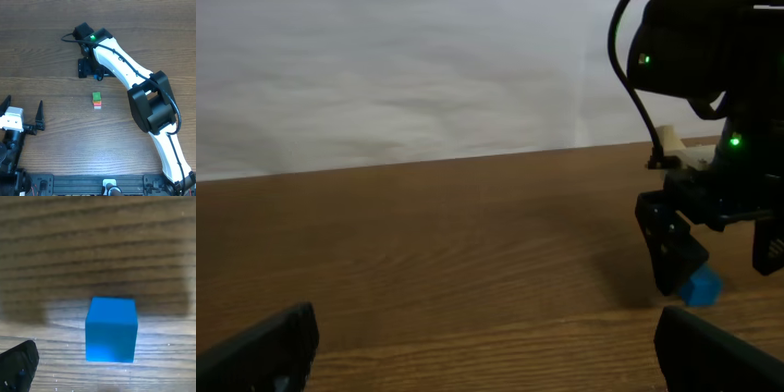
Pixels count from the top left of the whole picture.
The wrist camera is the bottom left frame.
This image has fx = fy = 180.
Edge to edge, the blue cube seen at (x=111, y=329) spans 2.6 cm.
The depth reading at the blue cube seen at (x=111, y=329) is 8.9 cm.
